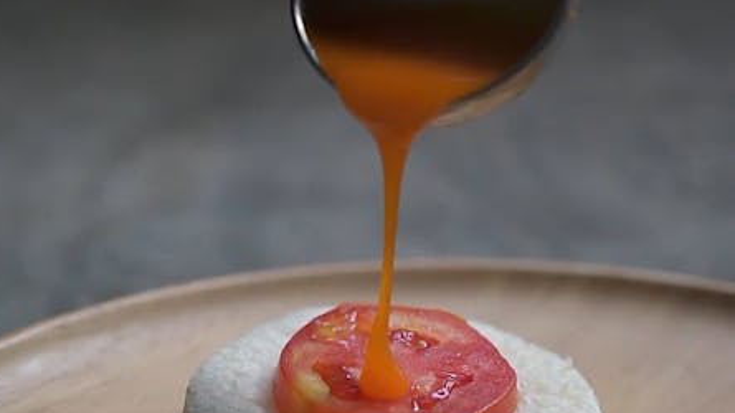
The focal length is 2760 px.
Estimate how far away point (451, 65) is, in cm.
48.4
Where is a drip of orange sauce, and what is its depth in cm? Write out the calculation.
Location: (393, 124)
Edges: (377, 398), (403, 38)
Apparent size = √((403 − 377)² + (398 − 38)²) = 361 px
Actual size ≈ 6.3 cm
Depth = focal length × actual size ÷ apparent size = 2760 × 6.3 ÷ 361 = 48.2 cm
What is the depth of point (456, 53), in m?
0.487
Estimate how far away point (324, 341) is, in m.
0.504
